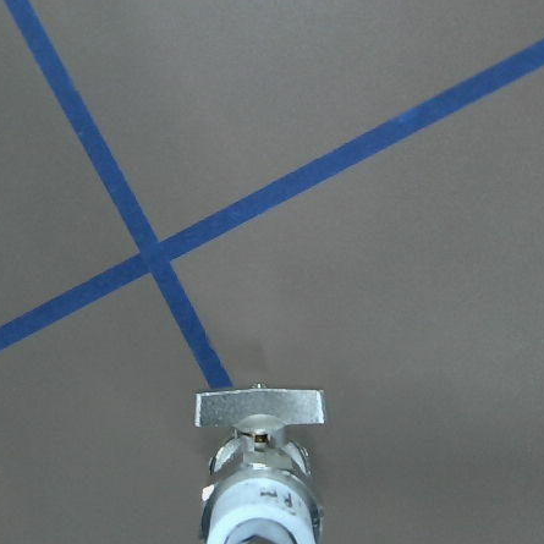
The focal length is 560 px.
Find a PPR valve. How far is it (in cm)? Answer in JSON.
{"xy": [260, 526], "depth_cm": 16.5}
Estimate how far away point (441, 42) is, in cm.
24.1
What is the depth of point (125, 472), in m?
0.27
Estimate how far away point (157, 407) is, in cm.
26.3
